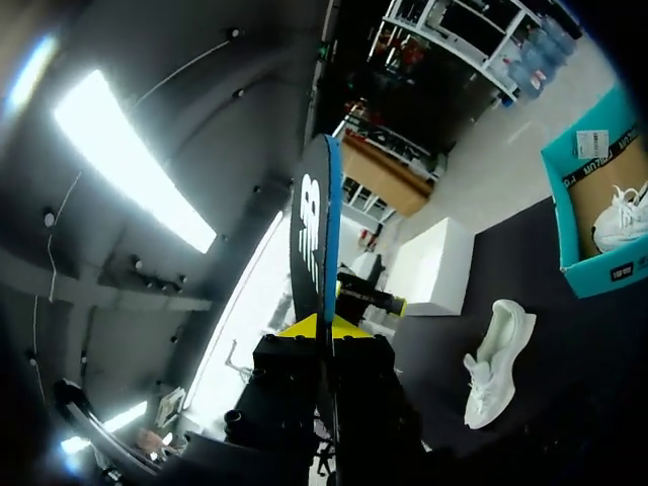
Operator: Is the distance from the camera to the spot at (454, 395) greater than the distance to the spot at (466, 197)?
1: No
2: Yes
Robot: 1
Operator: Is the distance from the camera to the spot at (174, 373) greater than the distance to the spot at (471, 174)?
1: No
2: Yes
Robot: 2
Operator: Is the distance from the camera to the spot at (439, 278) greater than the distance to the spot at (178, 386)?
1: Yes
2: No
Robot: 2
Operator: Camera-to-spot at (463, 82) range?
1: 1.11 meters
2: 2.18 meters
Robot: 2
